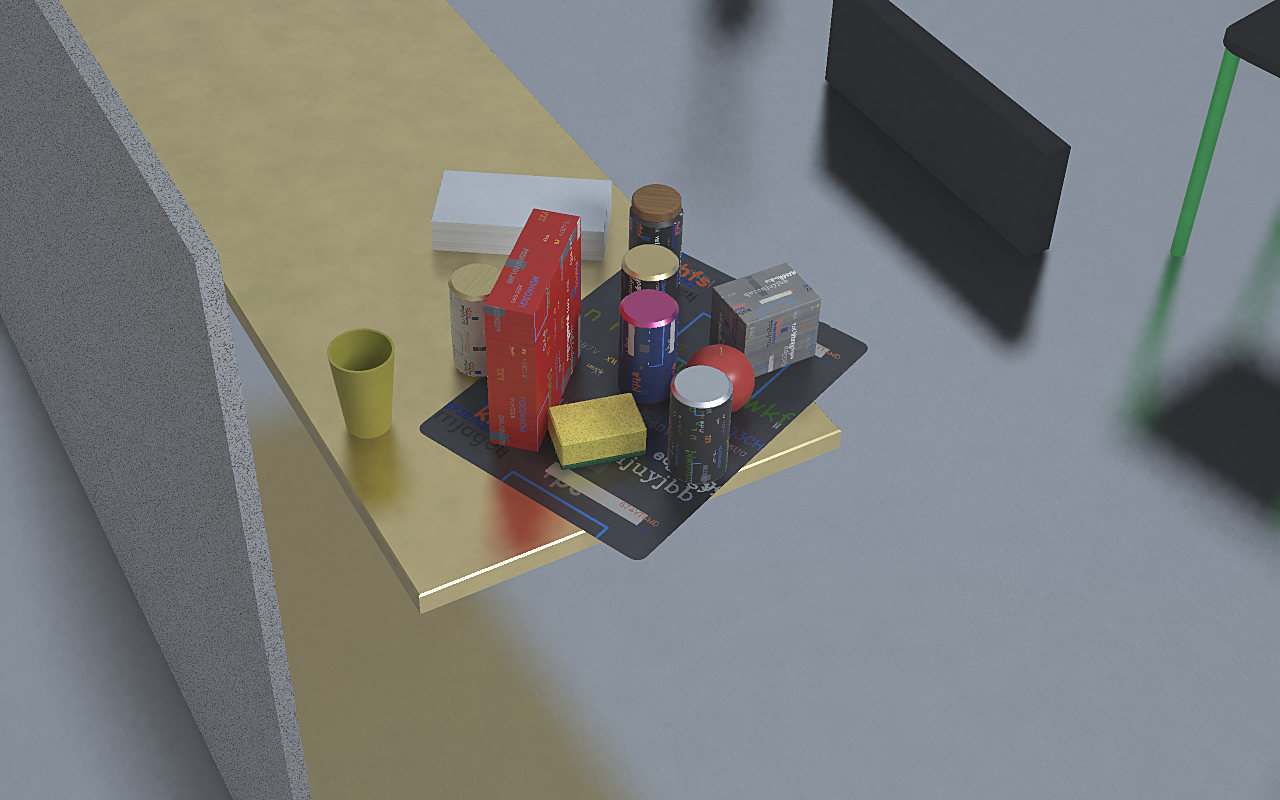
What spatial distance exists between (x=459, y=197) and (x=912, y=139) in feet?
4.86

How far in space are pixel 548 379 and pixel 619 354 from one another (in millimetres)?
98

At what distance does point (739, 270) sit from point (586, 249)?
106.2 centimetres

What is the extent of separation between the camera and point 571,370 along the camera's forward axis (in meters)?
2.14

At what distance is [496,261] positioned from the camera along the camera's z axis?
2.30 m

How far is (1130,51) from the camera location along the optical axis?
3.89 m

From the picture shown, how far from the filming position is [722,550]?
9.267 feet

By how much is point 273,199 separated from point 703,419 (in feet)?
2.44

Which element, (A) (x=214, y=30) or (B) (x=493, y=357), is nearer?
(B) (x=493, y=357)

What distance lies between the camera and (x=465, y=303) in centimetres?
206.4

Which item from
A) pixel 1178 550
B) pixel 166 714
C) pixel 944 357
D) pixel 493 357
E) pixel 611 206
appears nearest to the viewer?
pixel 493 357

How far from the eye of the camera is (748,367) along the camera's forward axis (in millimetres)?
2072

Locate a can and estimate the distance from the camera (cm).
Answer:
(699, 424), 195.5 cm

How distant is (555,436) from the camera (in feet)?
6.66

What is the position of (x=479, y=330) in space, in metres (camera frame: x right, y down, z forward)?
(-0.181, -0.078, 2.088)

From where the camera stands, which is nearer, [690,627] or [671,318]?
[671,318]

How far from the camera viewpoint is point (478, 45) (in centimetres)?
266.3

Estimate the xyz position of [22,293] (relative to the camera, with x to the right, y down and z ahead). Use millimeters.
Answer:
(-917, -158, 2753)
